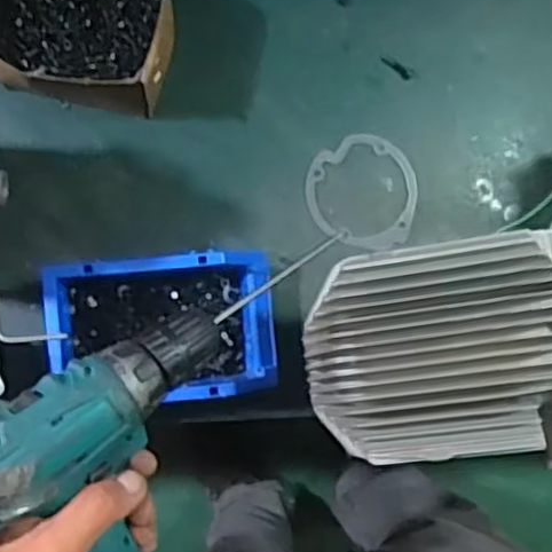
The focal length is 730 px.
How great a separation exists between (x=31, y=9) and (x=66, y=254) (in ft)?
0.66

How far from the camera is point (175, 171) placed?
651 mm

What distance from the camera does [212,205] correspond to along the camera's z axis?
2.124 feet

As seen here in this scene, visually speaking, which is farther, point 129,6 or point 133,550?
point 129,6

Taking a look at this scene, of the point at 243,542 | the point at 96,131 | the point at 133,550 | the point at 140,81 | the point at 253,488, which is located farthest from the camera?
the point at 253,488

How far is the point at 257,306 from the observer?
61.4 centimetres

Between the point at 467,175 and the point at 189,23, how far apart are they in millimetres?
288

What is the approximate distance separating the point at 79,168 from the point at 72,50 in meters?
0.10

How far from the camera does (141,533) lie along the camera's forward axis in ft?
1.43

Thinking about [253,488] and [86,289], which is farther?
[253,488]

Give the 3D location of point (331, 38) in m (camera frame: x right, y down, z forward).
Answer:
(0.050, -0.214, 0.674)

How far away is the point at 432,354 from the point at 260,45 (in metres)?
0.36

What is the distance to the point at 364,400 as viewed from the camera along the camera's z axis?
1.476ft

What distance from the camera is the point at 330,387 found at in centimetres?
45.8

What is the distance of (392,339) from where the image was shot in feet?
1.49

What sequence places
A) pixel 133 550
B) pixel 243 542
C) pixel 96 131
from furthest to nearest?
pixel 243 542 > pixel 96 131 > pixel 133 550

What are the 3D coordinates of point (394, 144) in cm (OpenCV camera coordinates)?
(10.7, -11.8, 67.5)

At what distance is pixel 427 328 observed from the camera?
449 millimetres

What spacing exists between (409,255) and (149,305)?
0.860 ft

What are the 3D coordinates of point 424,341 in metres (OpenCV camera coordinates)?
(0.090, 0.040, 0.450)

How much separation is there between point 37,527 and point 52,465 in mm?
39

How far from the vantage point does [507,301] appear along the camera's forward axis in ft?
1.44

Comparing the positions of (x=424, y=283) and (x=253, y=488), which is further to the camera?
(x=253, y=488)
